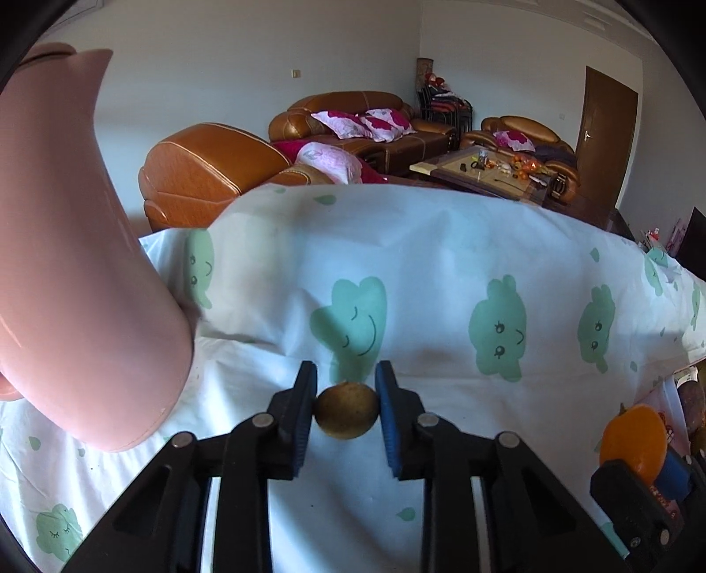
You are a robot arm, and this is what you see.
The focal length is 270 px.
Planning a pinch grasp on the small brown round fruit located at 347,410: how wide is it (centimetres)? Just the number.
2.7
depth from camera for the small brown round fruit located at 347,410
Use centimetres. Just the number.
9.9
